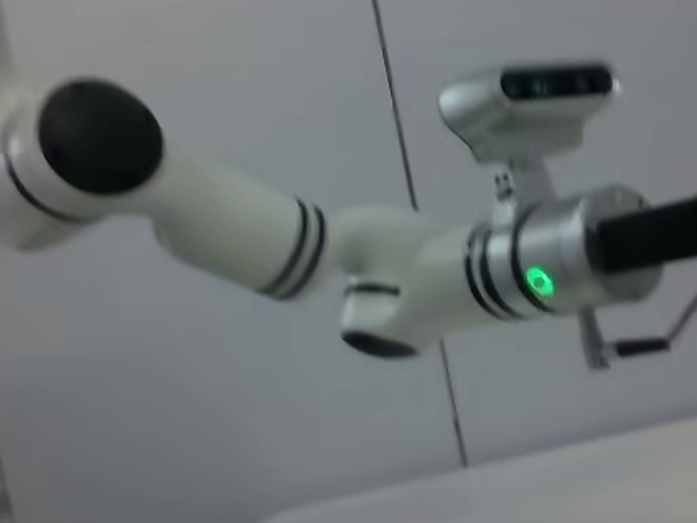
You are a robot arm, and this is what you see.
**Checking: how far is pixel x=40, y=363 from my camera right now? Answer in a sentence.**
The estimated depth of pixel x=40, y=363 from the camera is 88.9 cm.

**Guess how far pixel x=654, y=330 is from the lens. Answer in a sentence.**
The photo places pixel x=654, y=330 at a depth of 89.4 cm.

**Depth of pixel x=25, y=358 from the viewer? Answer in a sentence.**
From the lens, pixel x=25, y=358 is about 88.8 cm away.

**Please tell me the depth of pixel x=350, y=200 as seen from the camera. Answer in a sentence.**
Pixel x=350, y=200 is at a depth of 86.9 cm.

**i need the depth for pixel x=549, y=327
Answer in a sentence.**
The camera sees pixel x=549, y=327 at a depth of 89.3 cm.

**i need the depth for pixel x=233, y=141
Answer in a sentence.**
Along the camera's viewing axis, pixel x=233, y=141 is 86.1 cm out.

**Q: distance between pixel x=353, y=50 and pixel x=654, y=330? Answer in a sentence.**
The distance separating pixel x=353, y=50 and pixel x=654, y=330 is roughly 36.9 cm.

